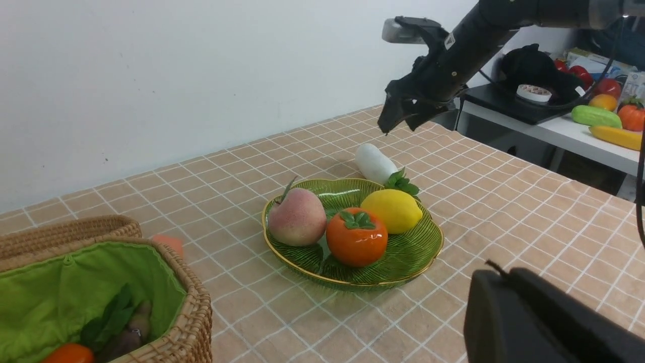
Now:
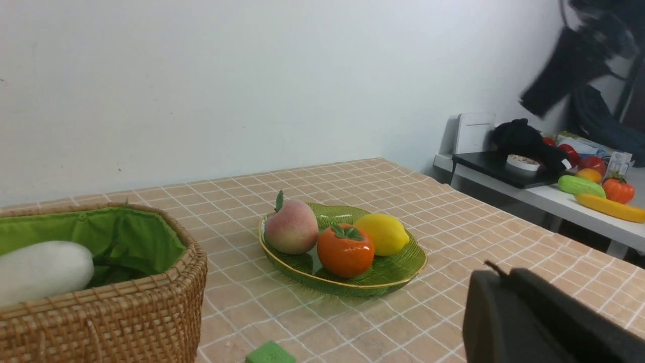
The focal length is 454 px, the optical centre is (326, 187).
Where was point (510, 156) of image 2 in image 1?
[520, 87]
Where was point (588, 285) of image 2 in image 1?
[610, 241]
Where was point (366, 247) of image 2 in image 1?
[378, 234]
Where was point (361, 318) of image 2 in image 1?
[378, 315]
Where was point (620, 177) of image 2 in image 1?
[637, 102]
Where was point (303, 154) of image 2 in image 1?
[300, 112]
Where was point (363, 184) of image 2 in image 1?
[367, 141]
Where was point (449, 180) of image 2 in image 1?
[456, 119]
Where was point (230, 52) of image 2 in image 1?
[208, 14]
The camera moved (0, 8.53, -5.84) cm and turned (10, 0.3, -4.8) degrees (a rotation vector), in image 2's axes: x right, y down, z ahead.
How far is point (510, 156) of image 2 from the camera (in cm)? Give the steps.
Match in image 1: (520, 87)
Lens distortion: small
Corrected for the turn = (520, 87) rotated by (-10, -0.3, 4.8) degrees = (518, 184)
Parallax in y = 184 - 156 = 28 px
Pixels from centre = 184 - 187 = -3 px
Depth = (focal length * move down - pixels from centre * move ahead) / parallax = (454 * 8.53 - (-3) * (-5.84)) / 28 = (3872.62 - 17.52) / 28 = 3855.1 / 28 = 137.7 cm
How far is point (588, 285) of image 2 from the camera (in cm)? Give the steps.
Match in image 1: (610, 241)
Lens distortion: small
Corrected for the turn = (610, 241) rotated by (-10, -0.3, 4.8) degrees = (609, 348)
Parallax in y = 348 - 285 = 63 px
Pixels from centre = 348 - 187 = 161 px
Depth = (focal length * move down - pixels from centre * move ahead) / parallax = (454 * 8.53 - 161 * (-5.84)) / 63 = (3872.62 - (-940.24)) / 63 = 4812.86 / 63 = 76.4 cm
